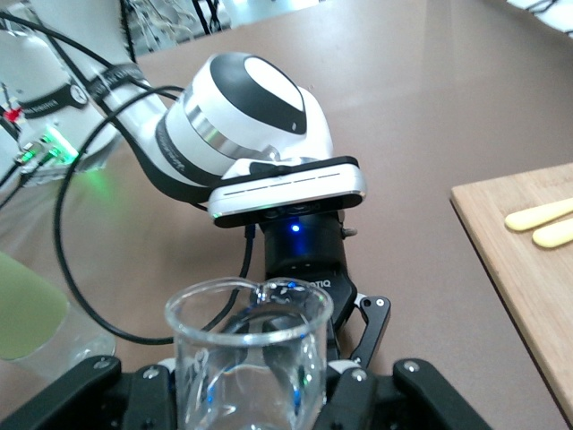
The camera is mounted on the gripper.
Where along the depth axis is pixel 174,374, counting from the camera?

12.0 cm

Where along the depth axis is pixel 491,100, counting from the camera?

54.7 cm

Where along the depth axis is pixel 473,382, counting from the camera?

28.3 cm

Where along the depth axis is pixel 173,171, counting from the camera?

34.4 cm

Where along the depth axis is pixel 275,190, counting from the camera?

25.1 cm

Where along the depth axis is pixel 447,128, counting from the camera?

52.7 cm

